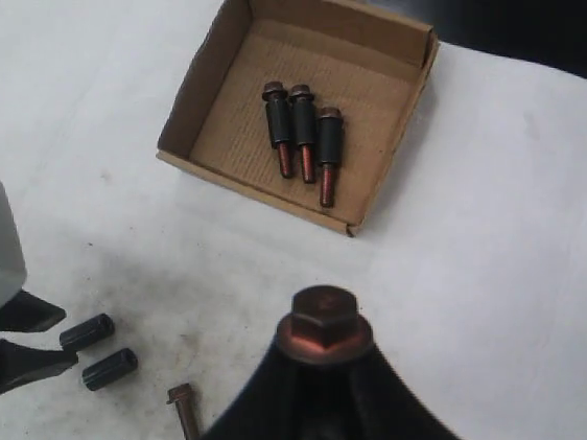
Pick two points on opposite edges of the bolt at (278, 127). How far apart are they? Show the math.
Physical size ≈ 7.4 cm
Edges: (272, 81), (285, 177)
Size in pixels = √((285 − 272)² + (177 − 81)²) = 97 px
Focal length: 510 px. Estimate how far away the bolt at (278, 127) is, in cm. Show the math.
Depth = focal length × physical size / size in pixels = 510 × 7.4 / 97 = 38.9 cm
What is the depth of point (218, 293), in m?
0.385
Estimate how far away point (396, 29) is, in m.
0.371
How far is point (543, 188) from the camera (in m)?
0.367
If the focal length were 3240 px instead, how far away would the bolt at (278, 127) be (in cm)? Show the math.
Depth = focal length × physical size / size in pixels = 3240 × 7.4 / 97 = 247.2 cm
